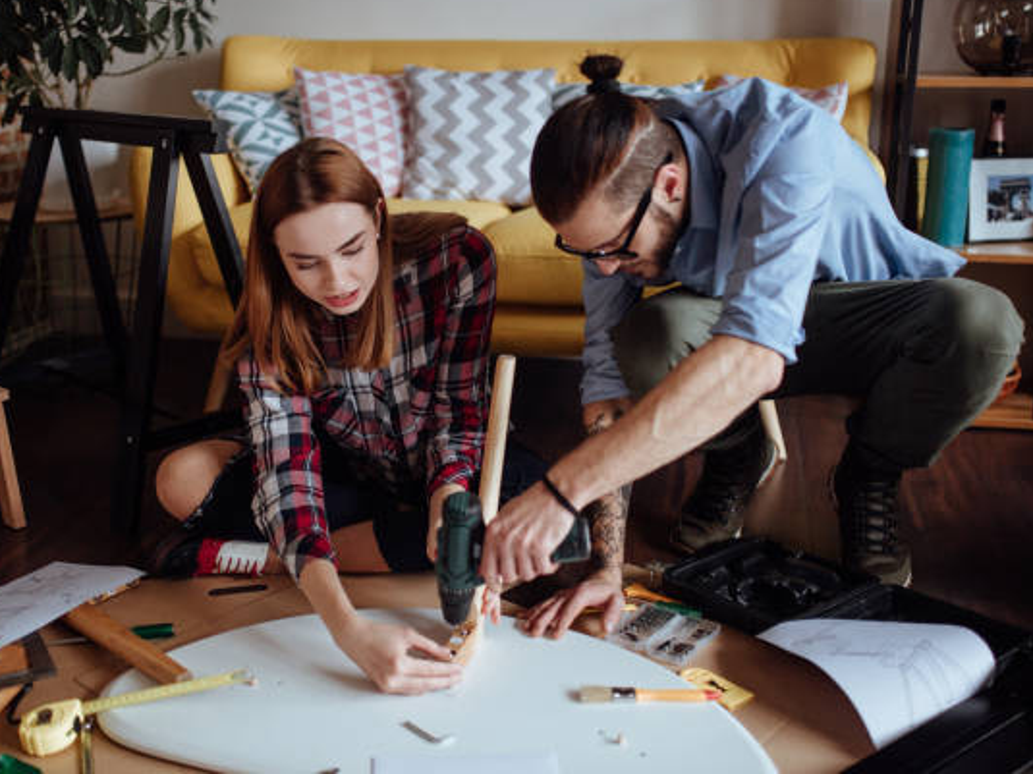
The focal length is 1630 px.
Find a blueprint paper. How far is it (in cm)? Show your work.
Position in the image: (891, 666)
Opposite edges: (759, 637), (983, 684)
Size in the image = sqrt((983 - 759)^2 + (684 - 637)^2) = 229 px
True size ≈ 30.3 cm
Depth = focal length * true size / size in the image = 1630 * 30.3 / 229 = 215.7 cm
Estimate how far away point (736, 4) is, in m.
4.221
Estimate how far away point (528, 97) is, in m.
4.071
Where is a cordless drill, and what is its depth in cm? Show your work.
Position in the image: (472, 551)
Opposite edges: (435, 564), (589, 529)
Size in the image = sqrt((589 - 435)^2 + (564 - 529)^2) = 158 px
True size ≈ 19.8 cm
Depth = focal length * true size / size in the image = 1630 * 19.8 / 158 = 204.3 cm
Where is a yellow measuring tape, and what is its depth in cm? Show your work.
Position in the image: (66, 713)
Opposite edges: (20, 734), (248, 672)
Size in the image = sqrt((248 - 20)^2 + (734 - 672)^2) = 236 px
True size ≈ 30.0 cm
Depth = focal length * true size / size in the image = 1630 * 30.0 / 236 = 207.2 cm
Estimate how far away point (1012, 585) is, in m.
2.762
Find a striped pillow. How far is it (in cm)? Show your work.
Position in the image: (474, 132)
Opposite edges: (402, 182), (553, 78)
Size in the image = sqrt((553 - 402)^2 + (182 - 78)^2) = 183 px
True size ≈ 45.8 cm
Depth = focal length * true size / size in the image = 1630 * 45.8 / 183 = 407.9 cm
